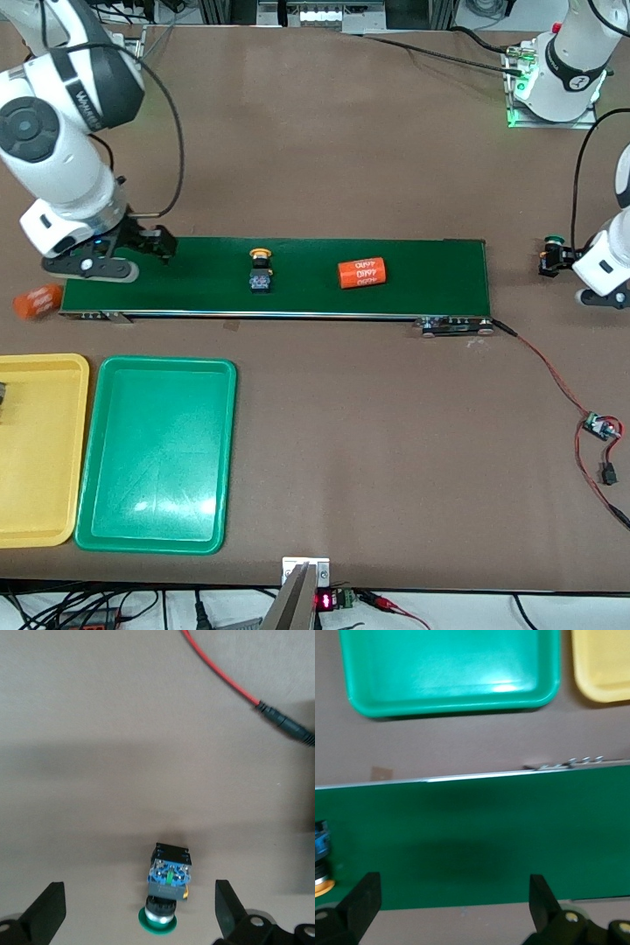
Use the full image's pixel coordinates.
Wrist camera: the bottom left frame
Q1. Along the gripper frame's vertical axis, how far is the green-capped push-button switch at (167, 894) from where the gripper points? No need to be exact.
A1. 4 cm down.

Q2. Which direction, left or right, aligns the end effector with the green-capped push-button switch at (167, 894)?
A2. Right.

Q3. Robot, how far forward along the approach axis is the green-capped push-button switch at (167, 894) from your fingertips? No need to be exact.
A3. Approx. 6 cm.

